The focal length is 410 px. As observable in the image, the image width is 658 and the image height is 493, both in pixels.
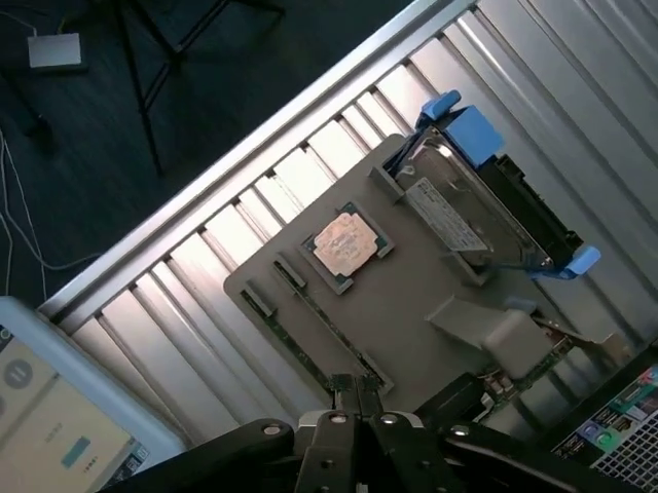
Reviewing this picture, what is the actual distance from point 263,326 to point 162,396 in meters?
0.111

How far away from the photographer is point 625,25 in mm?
364

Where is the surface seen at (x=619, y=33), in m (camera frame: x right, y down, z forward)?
(0.265, -0.199, 0.364)

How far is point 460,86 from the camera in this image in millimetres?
364

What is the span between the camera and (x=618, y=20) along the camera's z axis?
36.4 centimetres

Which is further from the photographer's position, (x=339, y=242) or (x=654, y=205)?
(x=654, y=205)

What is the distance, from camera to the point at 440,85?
0.364m

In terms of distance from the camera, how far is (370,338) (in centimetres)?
35.1

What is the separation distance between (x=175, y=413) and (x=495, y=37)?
0.446 metres

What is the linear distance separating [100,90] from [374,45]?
3.737ft

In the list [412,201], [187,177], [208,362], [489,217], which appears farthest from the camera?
[187,177]

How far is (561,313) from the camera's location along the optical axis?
361mm

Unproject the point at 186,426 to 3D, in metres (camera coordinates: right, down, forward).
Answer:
(-0.125, 0.155, 0.356)

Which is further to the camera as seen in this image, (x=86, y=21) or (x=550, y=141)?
(x=86, y=21)

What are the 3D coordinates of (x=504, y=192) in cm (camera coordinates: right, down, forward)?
(9.1, -3.0, 20.8)

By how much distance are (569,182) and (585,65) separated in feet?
0.355

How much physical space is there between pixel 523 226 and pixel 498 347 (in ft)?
0.217

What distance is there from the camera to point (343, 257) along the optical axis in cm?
33.9

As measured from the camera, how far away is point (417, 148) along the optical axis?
0.795ft

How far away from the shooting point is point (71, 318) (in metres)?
0.359

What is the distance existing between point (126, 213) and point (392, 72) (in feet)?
3.419

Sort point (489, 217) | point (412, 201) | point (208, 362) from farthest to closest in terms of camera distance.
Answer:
point (208, 362) → point (412, 201) → point (489, 217)
